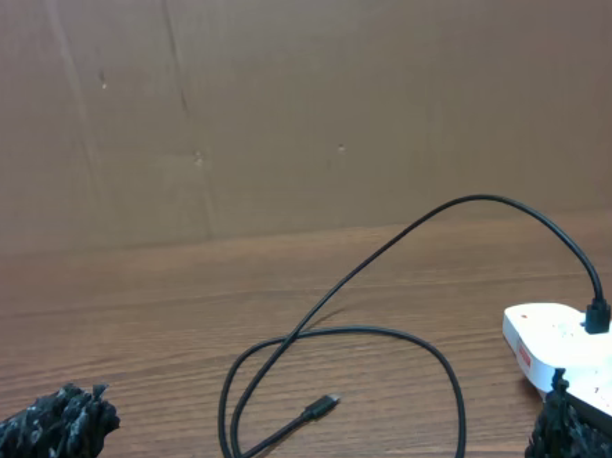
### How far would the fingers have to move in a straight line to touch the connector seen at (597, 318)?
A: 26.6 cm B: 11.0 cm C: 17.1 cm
A

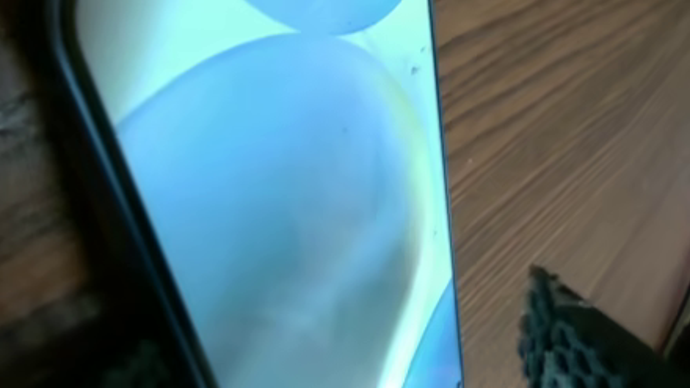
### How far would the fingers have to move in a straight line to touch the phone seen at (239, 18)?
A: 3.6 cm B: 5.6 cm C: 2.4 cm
B

